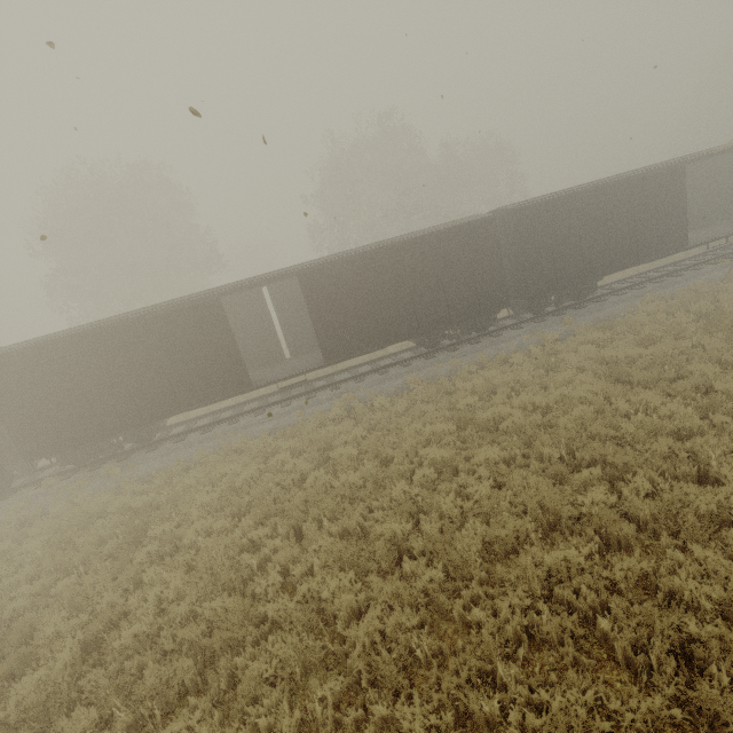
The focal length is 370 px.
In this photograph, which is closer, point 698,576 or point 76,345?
point 698,576

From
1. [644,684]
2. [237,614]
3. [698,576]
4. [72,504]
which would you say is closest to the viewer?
[644,684]

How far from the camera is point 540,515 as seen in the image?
6129 millimetres

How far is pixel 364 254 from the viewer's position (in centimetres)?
1334

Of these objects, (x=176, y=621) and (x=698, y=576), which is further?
(x=176, y=621)

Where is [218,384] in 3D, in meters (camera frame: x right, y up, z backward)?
(-5.36, -0.64, -13.24)

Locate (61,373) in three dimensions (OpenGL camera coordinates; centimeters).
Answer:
(-1013, -25, -1216)

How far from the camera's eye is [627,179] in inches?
585

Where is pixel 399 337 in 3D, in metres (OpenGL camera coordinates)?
(1.27, 1.14, -14.31)

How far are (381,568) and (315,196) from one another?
34369 millimetres

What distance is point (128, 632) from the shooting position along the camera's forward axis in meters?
5.83

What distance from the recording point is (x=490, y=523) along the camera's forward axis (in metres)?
6.34

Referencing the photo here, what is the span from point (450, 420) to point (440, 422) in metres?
0.32

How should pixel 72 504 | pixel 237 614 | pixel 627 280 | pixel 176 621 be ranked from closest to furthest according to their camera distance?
pixel 237 614, pixel 176 621, pixel 72 504, pixel 627 280

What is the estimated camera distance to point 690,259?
19.0 meters

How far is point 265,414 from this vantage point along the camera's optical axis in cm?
1421

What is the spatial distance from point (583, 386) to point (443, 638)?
723cm

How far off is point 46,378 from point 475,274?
15583 millimetres

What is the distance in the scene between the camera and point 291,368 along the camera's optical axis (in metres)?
14.8

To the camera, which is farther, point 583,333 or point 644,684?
point 583,333

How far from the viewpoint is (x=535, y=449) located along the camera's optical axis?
27.1 feet

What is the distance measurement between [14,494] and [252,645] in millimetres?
13566
